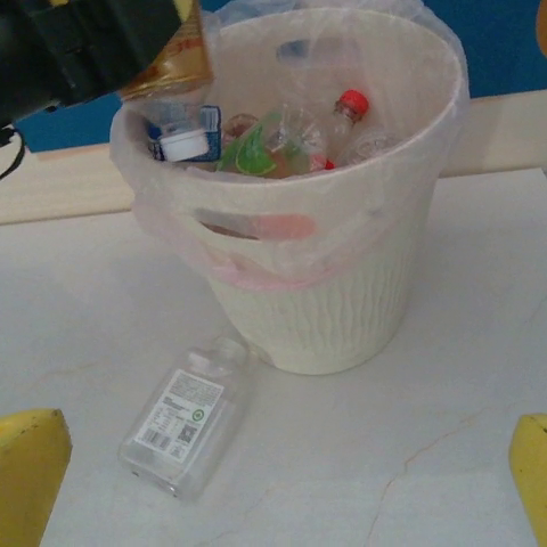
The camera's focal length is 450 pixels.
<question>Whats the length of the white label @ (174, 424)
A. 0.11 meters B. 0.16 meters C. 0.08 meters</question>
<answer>C</answer>
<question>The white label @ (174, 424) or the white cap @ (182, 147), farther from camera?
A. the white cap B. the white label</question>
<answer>B</answer>
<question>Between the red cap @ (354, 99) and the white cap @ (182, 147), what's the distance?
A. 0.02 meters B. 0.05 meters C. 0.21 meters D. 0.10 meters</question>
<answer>C</answer>
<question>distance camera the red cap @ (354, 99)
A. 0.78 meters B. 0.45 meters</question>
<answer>B</answer>
